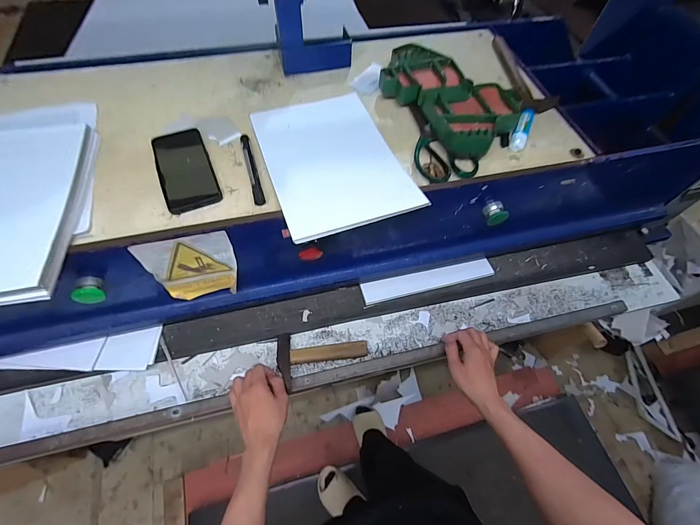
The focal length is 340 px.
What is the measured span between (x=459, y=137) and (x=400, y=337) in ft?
1.262

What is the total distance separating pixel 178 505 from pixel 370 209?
1.348 m

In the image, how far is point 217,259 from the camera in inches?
20.72

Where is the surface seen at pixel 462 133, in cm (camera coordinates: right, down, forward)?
(17.3, -19.8, 52.0)

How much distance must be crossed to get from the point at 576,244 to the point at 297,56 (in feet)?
2.333

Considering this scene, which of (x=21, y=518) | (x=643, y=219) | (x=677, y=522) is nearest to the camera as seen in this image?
(x=643, y=219)

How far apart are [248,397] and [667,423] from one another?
6.357 feet

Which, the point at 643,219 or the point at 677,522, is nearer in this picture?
the point at 643,219

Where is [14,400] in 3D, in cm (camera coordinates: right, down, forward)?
(-59.2, 24.3, 59.9)

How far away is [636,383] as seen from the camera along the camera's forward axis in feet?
5.334

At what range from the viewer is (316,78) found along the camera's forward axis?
2.109ft

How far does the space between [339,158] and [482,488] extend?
1.349m

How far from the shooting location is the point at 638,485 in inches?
54.95

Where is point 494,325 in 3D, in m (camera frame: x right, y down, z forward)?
(0.300, 0.130, 0.702)

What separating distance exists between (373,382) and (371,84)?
1289mm

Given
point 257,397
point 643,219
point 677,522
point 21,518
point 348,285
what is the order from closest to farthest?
point 257,397 < point 348,285 < point 643,219 < point 677,522 < point 21,518

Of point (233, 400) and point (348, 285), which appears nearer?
point (233, 400)

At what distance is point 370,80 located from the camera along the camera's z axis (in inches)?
25.43

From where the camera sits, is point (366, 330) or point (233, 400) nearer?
point (233, 400)

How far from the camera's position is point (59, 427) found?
0.582 meters

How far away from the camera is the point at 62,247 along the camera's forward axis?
0.433 metres

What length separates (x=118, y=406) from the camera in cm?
60.0

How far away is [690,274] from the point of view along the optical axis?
4.011 feet
